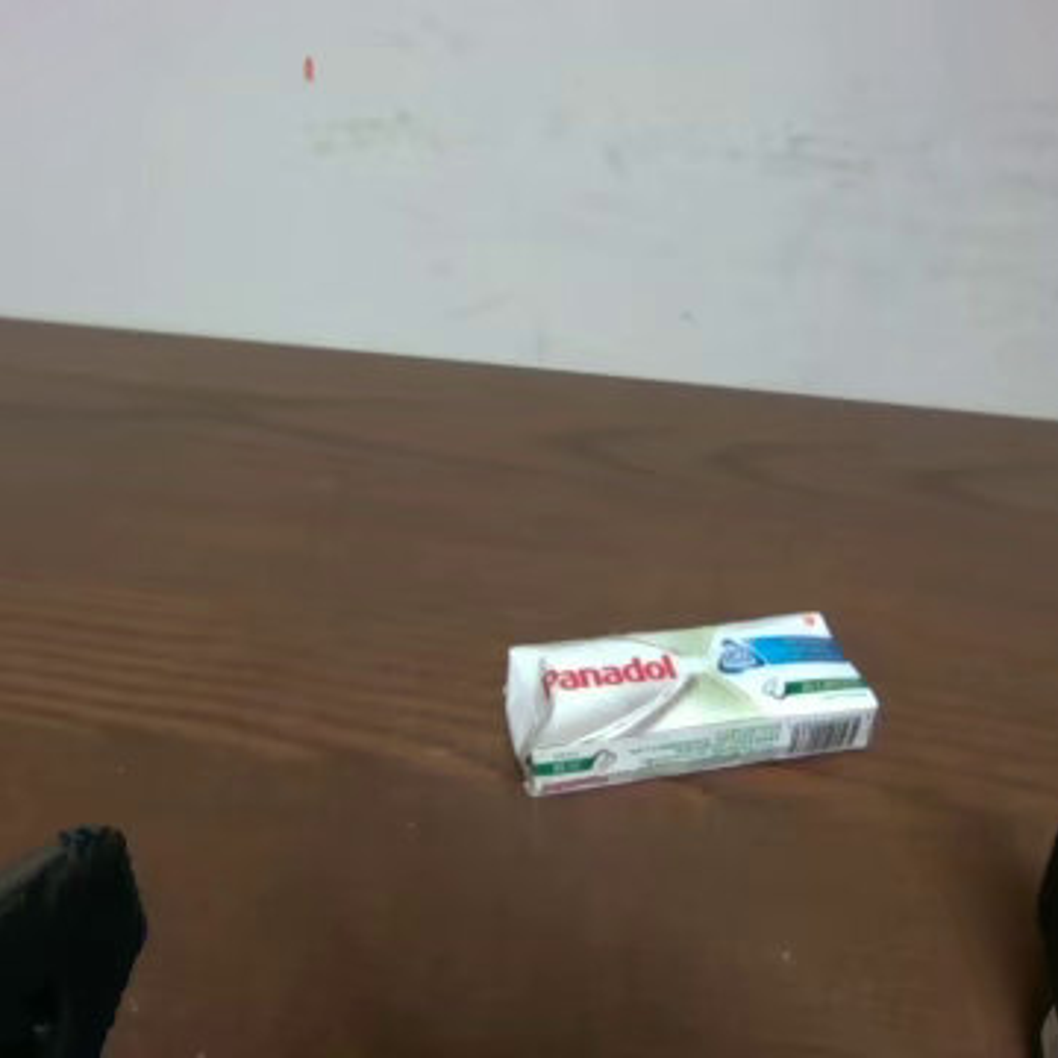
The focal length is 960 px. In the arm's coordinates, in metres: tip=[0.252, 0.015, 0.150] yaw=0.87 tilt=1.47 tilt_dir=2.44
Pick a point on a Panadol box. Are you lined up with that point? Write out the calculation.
Panadol box: pixel (692, 709)
Spot straight below the gripper: below the picture
Gap right in the picture ≈ 0.052 m
Gap up in the picture ≈ 0.174 m
Picture right, in the arm's axes = (cos(yaw), sin(yaw)) = (cos(0.87), sin(0.87)) = (0.645, 0.764)
Picture up, in the arm's axes = (-sin(yaw), cos(yaw)) = (-0.764, 0.645)
Move = gap right * picture right + gap up * picture up = 0.052 * (0.645, 0.764) + 0.174 * (-0.764, 0.645) = (-0.099, 0.152) m
Target = tip + move = (0.252, 0.015) + (-0.099, 0.152) = (0.153, 0.167) m
Length of the move = sqrt((-0.099)^2 + 0.152^2) = 0.181 m
Lined up (within 0.02 m)? 0.181 >= 0.02, so no
